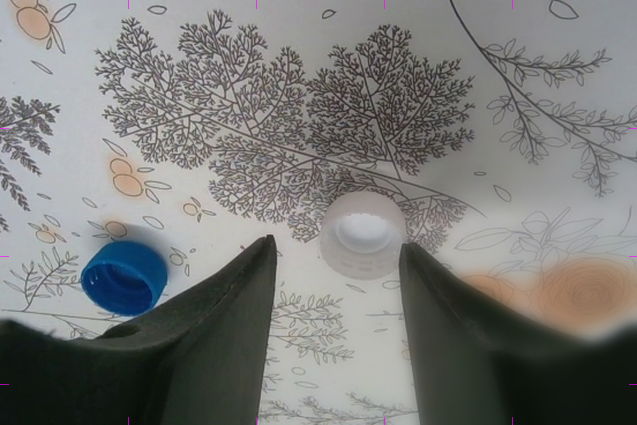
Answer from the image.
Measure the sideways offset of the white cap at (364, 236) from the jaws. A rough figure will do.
That's 0.01 m right.
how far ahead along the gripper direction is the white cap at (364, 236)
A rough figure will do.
The white cap at (364, 236) is 0.01 m ahead.
